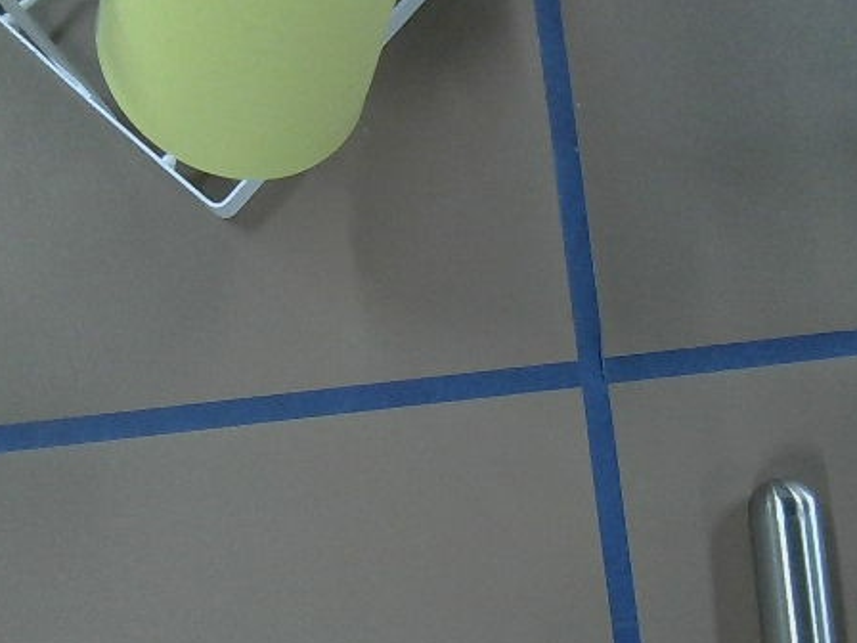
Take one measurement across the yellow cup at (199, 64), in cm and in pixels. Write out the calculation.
Actual size ≈ 7.4 cm
Edge pixels: (102, 64), (375, 64)
Size in the image = 375 - 102 = 273 px
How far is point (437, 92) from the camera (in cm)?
33.4
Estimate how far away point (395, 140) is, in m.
0.333
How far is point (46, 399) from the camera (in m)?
0.324
